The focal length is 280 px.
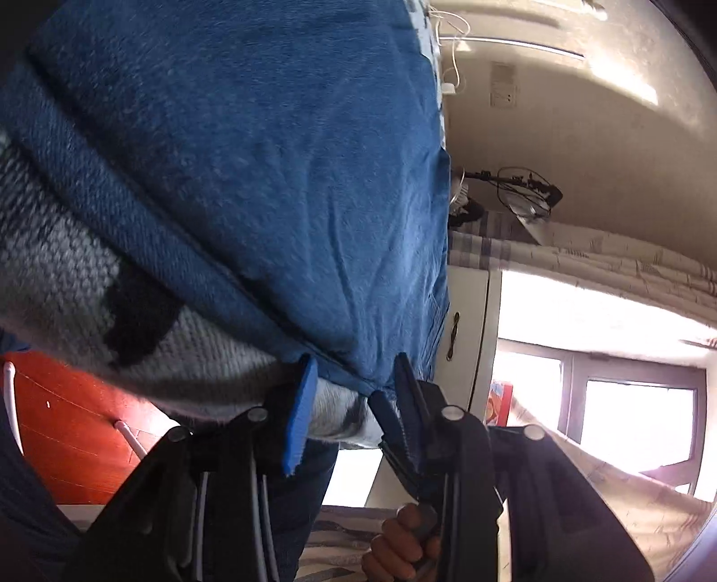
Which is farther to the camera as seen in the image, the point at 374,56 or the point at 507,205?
the point at 507,205

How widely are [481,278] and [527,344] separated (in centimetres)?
50.0

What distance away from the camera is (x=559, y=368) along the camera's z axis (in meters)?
0.878

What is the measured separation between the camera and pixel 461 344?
0.626m

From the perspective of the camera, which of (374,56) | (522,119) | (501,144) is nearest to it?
(374,56)

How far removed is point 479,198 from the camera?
960mm

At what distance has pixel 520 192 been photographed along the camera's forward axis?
2.647 feet

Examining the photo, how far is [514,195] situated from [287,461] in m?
1.051

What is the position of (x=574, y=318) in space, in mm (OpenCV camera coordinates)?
(744, 81, 738)

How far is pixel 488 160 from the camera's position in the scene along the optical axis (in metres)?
0.885

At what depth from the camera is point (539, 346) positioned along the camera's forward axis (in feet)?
3.104

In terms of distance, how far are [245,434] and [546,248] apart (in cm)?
88.7

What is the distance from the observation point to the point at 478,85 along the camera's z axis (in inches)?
25.67

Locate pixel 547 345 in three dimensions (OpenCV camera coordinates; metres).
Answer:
(0.770, 0.205, 0.926)

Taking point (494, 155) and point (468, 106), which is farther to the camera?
point (494, 155)

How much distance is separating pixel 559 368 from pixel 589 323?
24.9 cm

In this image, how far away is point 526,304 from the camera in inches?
30.67

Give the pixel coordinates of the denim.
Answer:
(269, 179)
